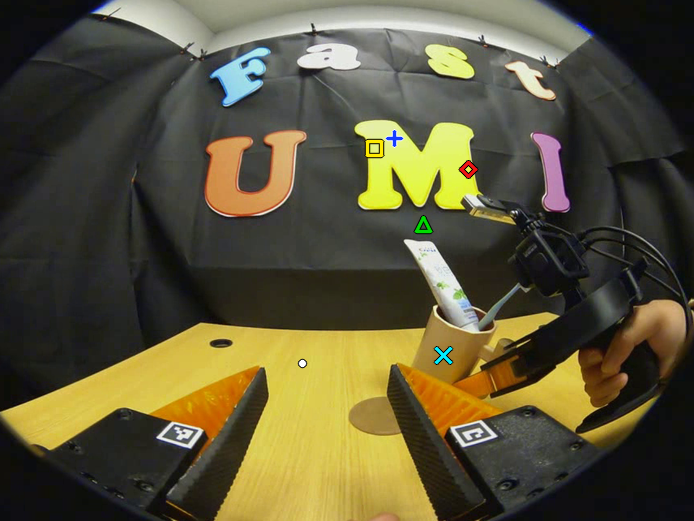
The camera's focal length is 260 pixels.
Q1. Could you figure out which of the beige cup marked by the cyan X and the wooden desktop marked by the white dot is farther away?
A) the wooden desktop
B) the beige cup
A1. A) the wooden desktop

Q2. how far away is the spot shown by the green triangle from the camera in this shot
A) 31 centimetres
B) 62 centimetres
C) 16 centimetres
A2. B) 62 centimetres

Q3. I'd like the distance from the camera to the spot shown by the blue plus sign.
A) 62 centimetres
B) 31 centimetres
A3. A) 62 centimetres

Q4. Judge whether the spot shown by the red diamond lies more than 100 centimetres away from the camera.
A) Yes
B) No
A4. B) No

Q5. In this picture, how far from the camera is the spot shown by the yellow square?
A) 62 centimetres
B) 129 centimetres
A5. A) 62 centimetres

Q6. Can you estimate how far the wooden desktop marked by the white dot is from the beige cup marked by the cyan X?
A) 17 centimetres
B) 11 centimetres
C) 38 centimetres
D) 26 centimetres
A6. D) 26 centimetres

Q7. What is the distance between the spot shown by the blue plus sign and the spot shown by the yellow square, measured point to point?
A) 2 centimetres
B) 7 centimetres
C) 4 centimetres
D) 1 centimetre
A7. B) 7 centimetres

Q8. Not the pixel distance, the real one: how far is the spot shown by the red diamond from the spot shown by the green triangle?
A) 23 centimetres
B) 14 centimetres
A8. A) 23 centimetres

